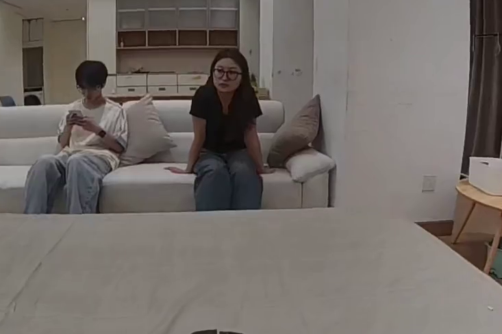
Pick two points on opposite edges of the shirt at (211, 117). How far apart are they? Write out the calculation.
Physical size: about 33.5 cm
Endpoints: (190, 113), (248, 126)
Size in the image = sqrt((248 - 190)^2 + (126 - 113)^2) = 59 px
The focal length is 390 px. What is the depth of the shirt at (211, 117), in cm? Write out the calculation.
Depth = focal length * physical size / size in the image = 390 * 33.5 / 59 = 221.4 cm
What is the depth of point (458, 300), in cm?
67.7
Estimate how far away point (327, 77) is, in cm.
219.0
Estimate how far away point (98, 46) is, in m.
5.619
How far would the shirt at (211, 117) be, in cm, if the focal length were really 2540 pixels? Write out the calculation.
Depth = focal length * physical size / size in the image = 2540 * 33.5 / 59 = 1442.2 cm
